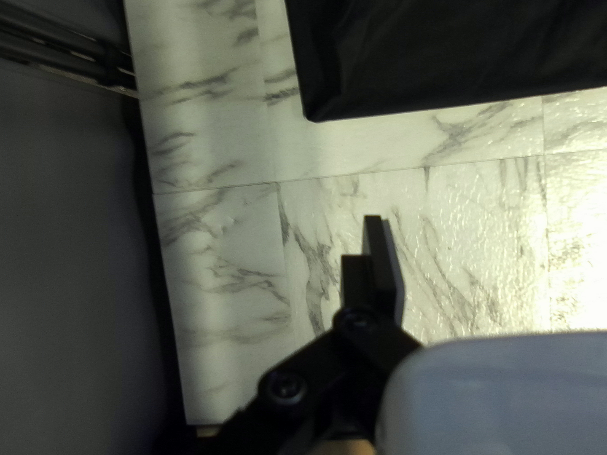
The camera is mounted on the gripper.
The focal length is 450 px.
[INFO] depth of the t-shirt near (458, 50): 499mm
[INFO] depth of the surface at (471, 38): 495mm
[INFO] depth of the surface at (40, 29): 440mm
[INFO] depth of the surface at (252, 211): 561mm
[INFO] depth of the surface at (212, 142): 558mm
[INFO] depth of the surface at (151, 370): 583mm
